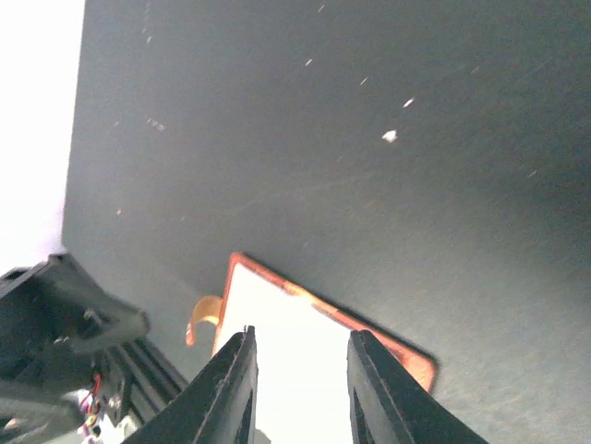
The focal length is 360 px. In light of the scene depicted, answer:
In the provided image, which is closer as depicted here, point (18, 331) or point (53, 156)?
point (18, 331)

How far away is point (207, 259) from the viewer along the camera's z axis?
0.982 ft

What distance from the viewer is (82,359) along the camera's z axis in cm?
42.7

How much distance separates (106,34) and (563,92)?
54.8cm

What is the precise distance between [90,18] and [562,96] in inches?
25.12

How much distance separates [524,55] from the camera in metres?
0.142

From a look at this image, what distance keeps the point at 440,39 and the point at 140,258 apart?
1.141ft

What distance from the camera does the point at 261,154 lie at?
0.254 m

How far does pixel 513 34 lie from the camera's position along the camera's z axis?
14.5 centimetres

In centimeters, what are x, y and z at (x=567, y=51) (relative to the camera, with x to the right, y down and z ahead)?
(10.2, -6.4, 13.3)

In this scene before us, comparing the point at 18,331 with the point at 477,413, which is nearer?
the point at 477,413

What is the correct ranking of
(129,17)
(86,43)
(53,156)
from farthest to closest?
(53,156), (86,43), (129,17)

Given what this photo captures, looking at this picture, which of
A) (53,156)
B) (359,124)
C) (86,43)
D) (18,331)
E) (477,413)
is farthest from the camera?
(53,156)

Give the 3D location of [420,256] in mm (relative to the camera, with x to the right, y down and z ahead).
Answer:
(61, 16, 170)

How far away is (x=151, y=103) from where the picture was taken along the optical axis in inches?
15.11

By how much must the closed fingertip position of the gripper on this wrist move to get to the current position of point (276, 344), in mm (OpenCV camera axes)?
(-12, 43, 133)

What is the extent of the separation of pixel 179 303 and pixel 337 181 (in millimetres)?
203

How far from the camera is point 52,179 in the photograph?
65.2cm

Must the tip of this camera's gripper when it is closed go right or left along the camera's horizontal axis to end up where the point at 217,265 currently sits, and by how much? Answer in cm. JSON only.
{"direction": "left", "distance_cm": 6.2}

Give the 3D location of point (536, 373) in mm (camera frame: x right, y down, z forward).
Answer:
(94, 57, 137)

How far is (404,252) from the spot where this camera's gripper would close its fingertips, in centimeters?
9.8

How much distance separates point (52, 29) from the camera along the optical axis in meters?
0.602

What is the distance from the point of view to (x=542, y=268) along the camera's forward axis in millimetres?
136

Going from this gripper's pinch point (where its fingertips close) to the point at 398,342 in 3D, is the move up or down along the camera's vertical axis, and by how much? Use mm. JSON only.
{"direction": "down", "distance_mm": 25}

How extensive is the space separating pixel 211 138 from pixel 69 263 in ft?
1.440

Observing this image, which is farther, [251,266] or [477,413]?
[251,266]

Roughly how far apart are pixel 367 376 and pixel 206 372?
0.032 meters
